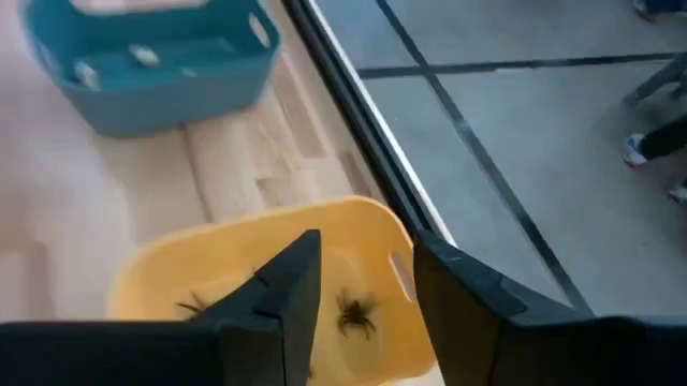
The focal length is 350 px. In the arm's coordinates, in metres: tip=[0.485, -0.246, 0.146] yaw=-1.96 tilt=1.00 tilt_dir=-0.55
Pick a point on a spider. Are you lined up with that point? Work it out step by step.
Spider: pixel (354, 317)
Where the gripper would land, going straight down: (305, 341)
Gap right in the image ≈ 0.030 m
Gap up in the image ≈ 0.016 m
Image right, in the arm's axes = (cos(yaw), sin(yaw)) = (cos(-1.96), sin(-1.96)) = (-0.379, -0.925)
Image up, in the arm's axes = (-sin(yaw), cos(yaw)) = (0.925, -0.379)
Move = gap right × image right + gap up × image up = 0.030 × (-0.379, -0.925) + 0.016 × (0.925, -0.379) = (0.003, -0.034) m
New position = tip + move = (0.485, -0.246) + (0.003, -0.034) = (0.488, -0.280) m
Length of the move = √(0.003² + (-0.034)²) = 0.034 m
Lined up (within 0.02 m)? 0.034 ≥ 0.02, so no
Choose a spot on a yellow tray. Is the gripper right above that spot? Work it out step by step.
Yellow tray: pixel (201, 262)
Where the gripper would land, going straight down: (305, 341)
Gap right in the image ≈ -0.067 m
Gap up in the image ≈ 0.032 m
Image right, in the arm's axes = (cos(yaw), sin(yaw)) = (cos(-1.96), sin(-1.96)) = (-0.379, -0.925)
Image up, in the arm's axes = (-sin(yaw), cos(yaw)) = (0.925, -0.379)
Move = gap right × image right + gap up × image up = -0.067 × (-0.379, -0.925) + 0.032 × (0.925, -0.379) = (0.055, 0.050) m
New position = tip + move = (0.485, -0.246) + (0.055, 0.050) = (0.540, -0.196) m
Length of the move = √(0.055² + 0.050²) = 0.074 m
Lined up (within 0.02 m)? 0.074 ≥ 0.02, so no
